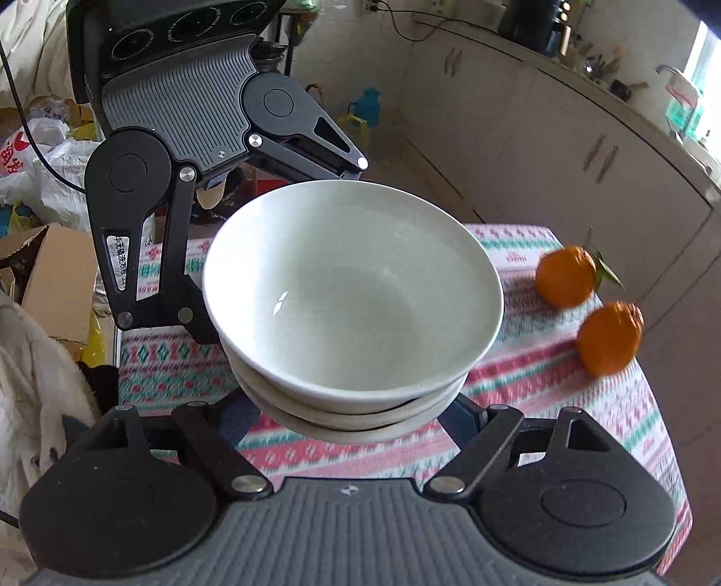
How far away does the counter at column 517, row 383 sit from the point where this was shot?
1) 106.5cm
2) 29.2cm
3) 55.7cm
2)
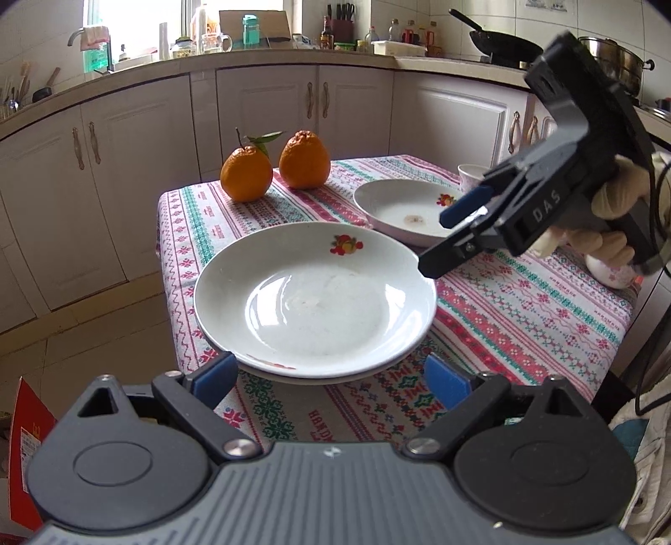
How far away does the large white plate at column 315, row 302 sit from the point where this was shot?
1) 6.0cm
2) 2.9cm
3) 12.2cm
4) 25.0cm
4)
